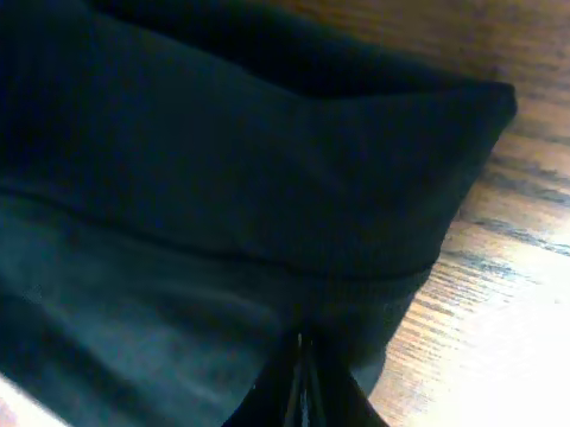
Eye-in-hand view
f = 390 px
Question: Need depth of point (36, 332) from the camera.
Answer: 17.3 centimetres.

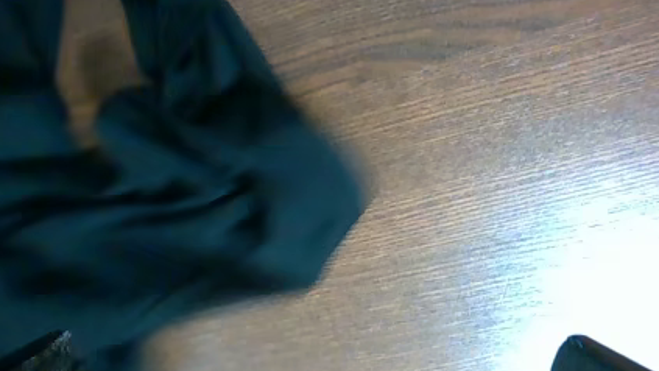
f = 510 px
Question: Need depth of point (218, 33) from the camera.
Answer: 27.0 centimetres.

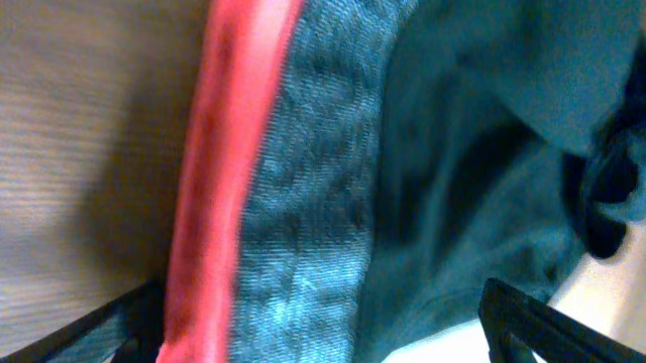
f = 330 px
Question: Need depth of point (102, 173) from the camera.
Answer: 8.2 centimetres.

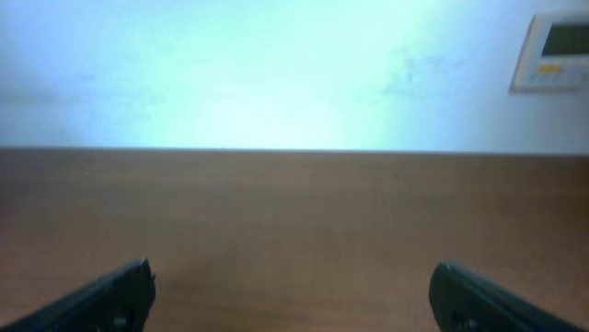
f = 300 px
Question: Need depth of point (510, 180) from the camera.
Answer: 53.8 centimetres.

